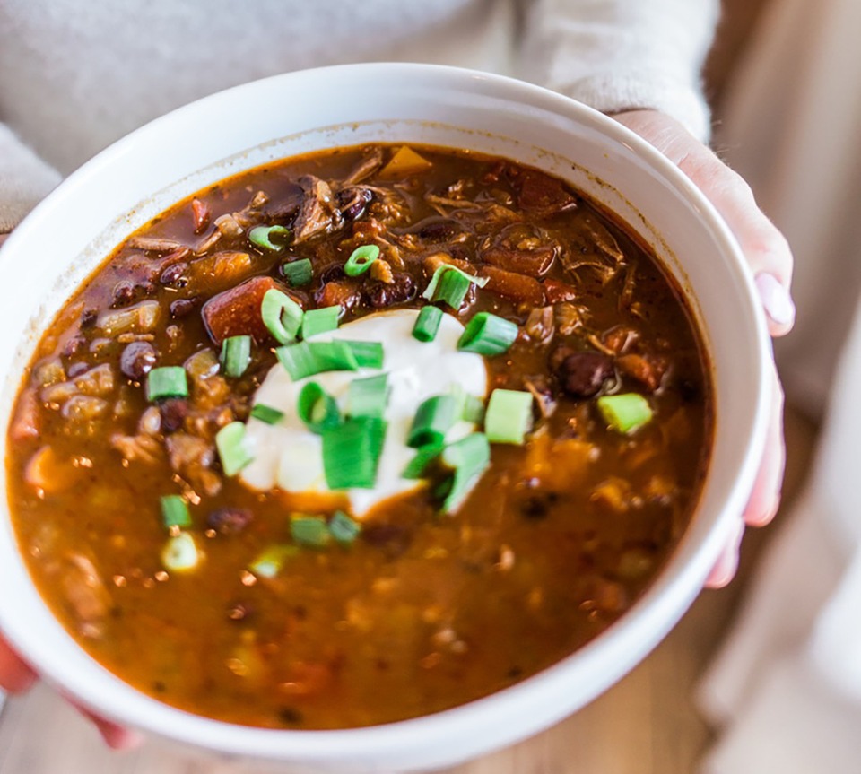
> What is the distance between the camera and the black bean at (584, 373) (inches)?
Looks like 11.6 inches.
